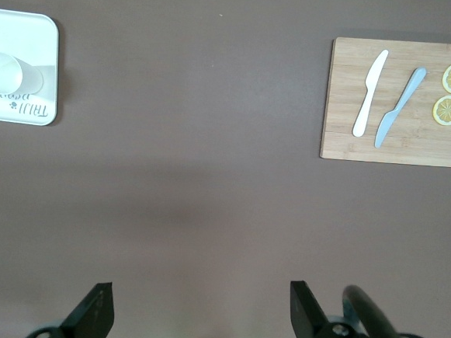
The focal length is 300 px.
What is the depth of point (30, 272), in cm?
70.1
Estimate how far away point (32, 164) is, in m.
0.659
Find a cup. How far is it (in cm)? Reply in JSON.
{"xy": [6, 74], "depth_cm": 59.1}
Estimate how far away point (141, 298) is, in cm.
70.3
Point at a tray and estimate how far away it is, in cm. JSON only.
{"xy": [27, 36], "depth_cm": 61.1}
